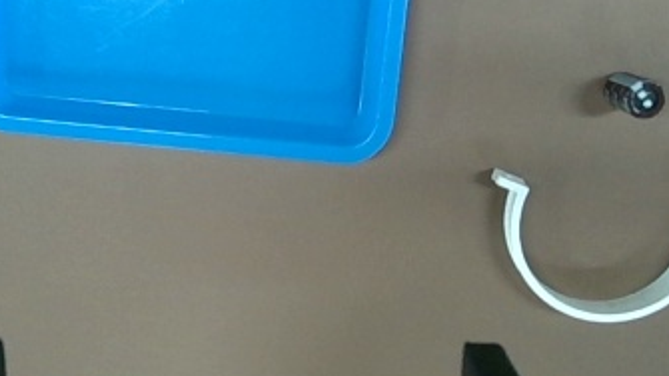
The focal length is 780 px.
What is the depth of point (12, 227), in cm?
63.9
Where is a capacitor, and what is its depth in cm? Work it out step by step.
Position in the image: (632, 95)
Endpoints: (606, 80), (659, 107)
Span in the image = √((659 − 606)² + (107 − 80)²) = 59 px
Real span ≈ 4.3 cm
Distance = focal length × real span ÷ span in the image = 780 × 4.3 ÷ 59 = 56.8 cm
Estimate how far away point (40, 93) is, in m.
0.620
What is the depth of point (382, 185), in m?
0.626
